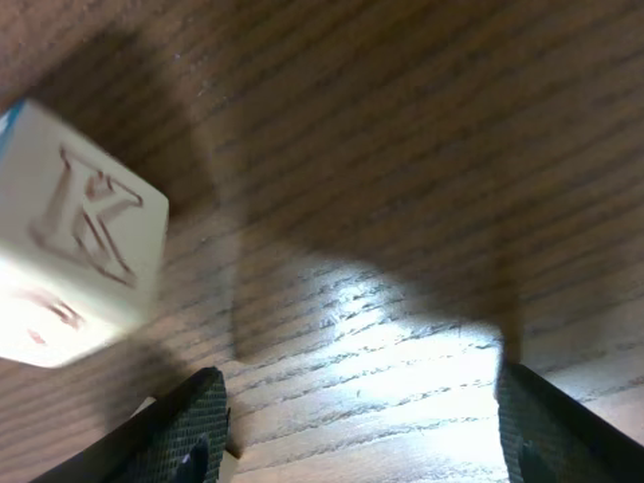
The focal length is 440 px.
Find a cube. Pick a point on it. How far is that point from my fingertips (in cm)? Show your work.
Where the fingertips would meet: pixel (357, 399), depth: about 9.5 cm
Cube: pixel (50, 219), depth: about 6.3 cm
Forward = object depth - fingertip depth = 6.3 - 9.5 = -3.2 cm
Right of the fingertips: about -4.5 cm
Down from the fingertips: about -3.8 cm
Straight-line distance = sqrt(forward^2 + right^2 + down^2) = sqrt((-3.2)^2 + (-4.5)^2 + (-3.8)^2) = 6.7 cm
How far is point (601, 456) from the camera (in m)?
0.060
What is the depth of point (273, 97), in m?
0.080
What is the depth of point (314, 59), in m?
0.076
